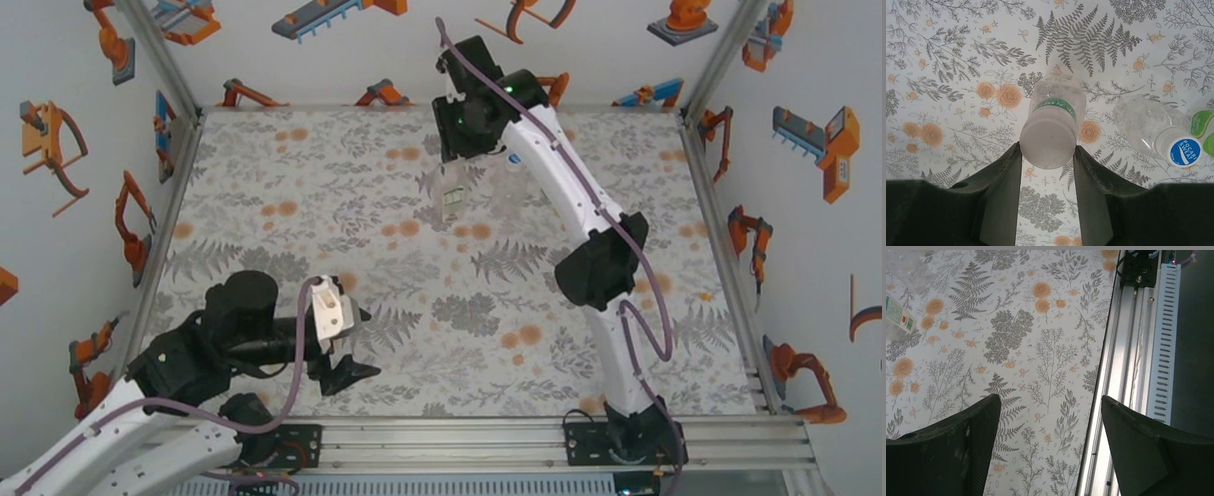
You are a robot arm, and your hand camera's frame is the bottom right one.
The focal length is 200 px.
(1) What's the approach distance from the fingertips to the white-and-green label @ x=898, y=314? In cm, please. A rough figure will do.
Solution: About 24cm along the axis.
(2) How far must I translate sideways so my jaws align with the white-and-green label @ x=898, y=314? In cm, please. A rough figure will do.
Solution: Maybe 29cm to the left.
